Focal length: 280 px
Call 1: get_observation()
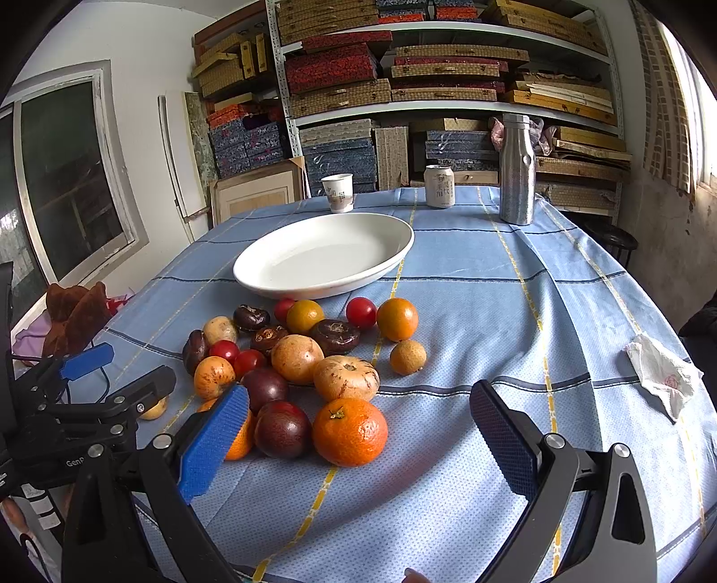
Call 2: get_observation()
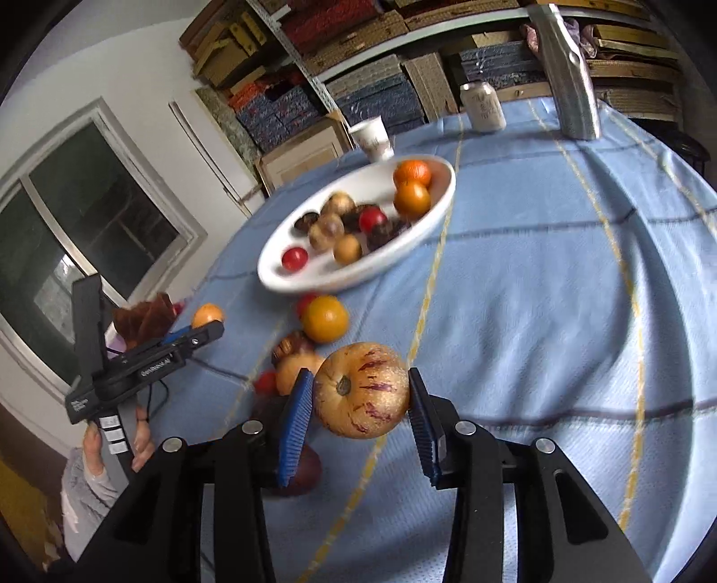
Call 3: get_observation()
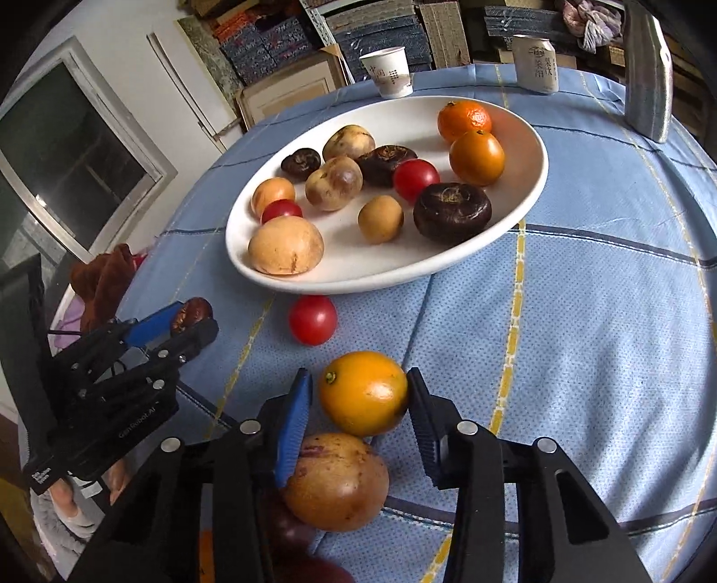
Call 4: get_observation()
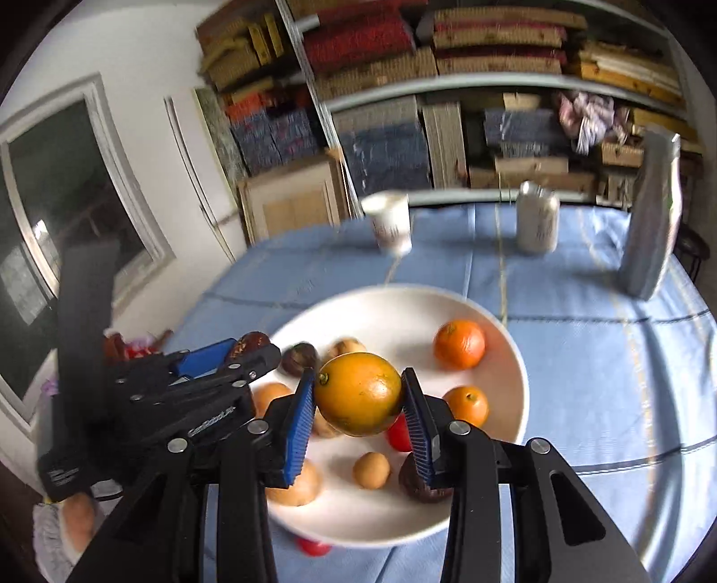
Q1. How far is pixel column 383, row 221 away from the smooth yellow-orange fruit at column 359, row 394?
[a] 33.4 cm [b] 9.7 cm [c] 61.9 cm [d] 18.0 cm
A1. [a] 33.4 cm

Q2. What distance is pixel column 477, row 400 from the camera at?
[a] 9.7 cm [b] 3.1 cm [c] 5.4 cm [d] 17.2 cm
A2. [d] 17.2 cm

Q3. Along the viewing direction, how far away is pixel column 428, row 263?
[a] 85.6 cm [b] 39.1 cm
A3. [b] 39.1 cm

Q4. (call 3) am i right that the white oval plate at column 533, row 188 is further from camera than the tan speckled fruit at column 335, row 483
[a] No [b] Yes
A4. [b] Yes

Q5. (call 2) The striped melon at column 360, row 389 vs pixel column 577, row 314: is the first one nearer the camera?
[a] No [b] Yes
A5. [b] Yes

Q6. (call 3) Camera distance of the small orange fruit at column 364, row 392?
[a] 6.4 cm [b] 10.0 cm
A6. [b] 10.0 cm

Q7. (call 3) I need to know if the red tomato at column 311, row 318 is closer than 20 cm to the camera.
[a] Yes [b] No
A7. [a] Yes

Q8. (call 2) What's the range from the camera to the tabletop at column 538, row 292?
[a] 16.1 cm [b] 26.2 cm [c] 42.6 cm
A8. [a] 16.1 cm

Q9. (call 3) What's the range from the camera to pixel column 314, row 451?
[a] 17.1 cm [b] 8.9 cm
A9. [b] 8.9 cm

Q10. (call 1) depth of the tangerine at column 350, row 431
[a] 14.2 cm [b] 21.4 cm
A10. [a] 14.2 cm

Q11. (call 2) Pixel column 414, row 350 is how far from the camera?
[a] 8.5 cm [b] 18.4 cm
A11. [b] 18.4 cm

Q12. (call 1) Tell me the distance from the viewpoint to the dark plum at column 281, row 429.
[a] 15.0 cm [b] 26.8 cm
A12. [a] 15.0 cm

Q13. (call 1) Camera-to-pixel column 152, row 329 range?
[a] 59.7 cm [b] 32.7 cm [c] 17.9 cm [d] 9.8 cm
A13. [b] 32.7 cm

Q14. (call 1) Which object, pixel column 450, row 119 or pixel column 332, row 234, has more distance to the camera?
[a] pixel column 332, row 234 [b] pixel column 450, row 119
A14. [b] pixel column 450, row 119

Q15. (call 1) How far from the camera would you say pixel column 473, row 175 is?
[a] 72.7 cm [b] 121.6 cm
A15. [b] 121.6 cm

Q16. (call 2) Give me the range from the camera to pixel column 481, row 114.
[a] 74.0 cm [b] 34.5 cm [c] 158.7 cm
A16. [b] 34.5 cm

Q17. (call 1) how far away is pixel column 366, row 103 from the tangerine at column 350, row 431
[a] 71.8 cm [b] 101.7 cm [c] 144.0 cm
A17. [c] 144.0 cm

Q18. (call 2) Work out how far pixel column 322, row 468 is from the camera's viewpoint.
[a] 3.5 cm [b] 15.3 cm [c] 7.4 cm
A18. [b] 15.3 cm

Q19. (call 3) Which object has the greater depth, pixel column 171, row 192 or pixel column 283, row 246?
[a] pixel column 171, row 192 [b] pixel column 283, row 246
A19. [a] pixel column 171, row 192

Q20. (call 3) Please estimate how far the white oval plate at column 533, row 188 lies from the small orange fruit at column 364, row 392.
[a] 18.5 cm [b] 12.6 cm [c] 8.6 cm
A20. [b] 12.6 cm

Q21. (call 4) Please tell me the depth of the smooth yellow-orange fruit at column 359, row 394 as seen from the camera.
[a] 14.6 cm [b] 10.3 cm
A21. [b] 10.3 cm

